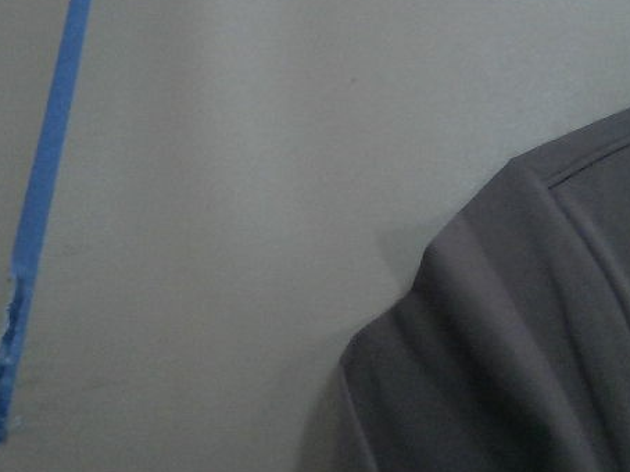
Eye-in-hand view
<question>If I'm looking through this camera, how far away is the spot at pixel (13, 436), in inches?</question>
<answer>approx. 8.1 in</answer>
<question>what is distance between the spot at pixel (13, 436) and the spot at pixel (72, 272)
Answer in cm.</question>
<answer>approx. 5.6 cm</answer>
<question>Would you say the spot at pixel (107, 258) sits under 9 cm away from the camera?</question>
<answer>nope</answer>
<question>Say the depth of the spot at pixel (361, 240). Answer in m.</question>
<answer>approx. 0.238 m</answer>
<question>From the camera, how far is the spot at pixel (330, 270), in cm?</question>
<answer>approx. 23.3 cm</answer>
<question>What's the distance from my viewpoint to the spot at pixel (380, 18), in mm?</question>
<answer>approx. 291 mm</answer>
